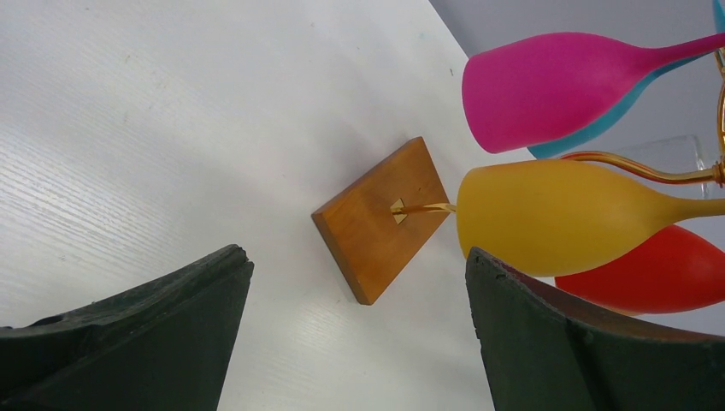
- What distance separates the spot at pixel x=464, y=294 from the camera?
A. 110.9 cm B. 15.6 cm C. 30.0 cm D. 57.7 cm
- D
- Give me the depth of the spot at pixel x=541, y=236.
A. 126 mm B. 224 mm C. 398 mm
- B
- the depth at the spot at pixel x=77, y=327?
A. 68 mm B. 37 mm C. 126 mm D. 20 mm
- A
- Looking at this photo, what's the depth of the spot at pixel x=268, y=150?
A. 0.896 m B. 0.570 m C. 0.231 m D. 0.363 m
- D
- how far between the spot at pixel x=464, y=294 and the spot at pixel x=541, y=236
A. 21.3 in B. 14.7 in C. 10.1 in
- B
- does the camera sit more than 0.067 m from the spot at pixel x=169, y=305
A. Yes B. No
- A
